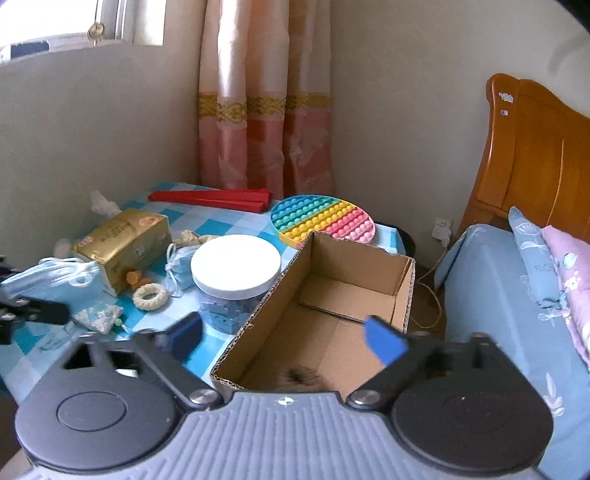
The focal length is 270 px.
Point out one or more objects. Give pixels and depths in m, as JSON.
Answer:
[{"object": "small pouch", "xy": [98, 316], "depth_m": 0.273}, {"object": "box", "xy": [354, 266], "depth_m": 0.354}]

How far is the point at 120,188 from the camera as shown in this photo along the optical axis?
0.521 meters

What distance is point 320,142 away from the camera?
1.028 metres

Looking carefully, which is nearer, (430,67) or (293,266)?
(293,266)

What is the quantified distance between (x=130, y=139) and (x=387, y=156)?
0.977m

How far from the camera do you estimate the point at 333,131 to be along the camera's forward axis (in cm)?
109.0

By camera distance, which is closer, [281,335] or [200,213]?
[281,335]

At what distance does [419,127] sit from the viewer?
3.134ft

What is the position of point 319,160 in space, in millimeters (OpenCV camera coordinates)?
(138, -377, 1061)

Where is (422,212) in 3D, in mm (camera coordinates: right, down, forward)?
(624, -187, 1138)

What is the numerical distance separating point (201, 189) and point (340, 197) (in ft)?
2.560

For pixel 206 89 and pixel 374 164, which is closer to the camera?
pixel 206 89

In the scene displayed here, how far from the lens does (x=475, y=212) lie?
0.863 metres

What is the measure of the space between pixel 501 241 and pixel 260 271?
918 mm

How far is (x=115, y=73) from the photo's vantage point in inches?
15.20

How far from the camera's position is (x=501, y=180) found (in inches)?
29.94

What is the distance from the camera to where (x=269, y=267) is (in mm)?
292

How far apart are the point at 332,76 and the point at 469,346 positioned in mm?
1175
